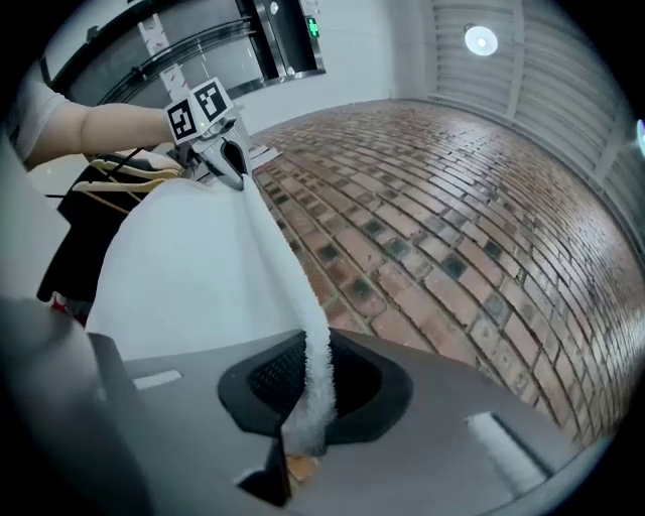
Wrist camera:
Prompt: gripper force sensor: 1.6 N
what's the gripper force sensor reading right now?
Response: 1.6 N

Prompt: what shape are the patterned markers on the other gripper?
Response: square

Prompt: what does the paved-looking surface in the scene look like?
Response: it's covered in reddish-brown and grey bricks laid in rows.

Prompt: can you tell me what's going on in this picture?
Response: a fisheye view from a gripper holding one part of a white cloth while another gripper with black and white markers, next to someone's arm, holds it higher up, with some hangers nearby and brick-patterned paving around.

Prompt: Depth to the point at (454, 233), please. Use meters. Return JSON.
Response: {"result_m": 0.275}

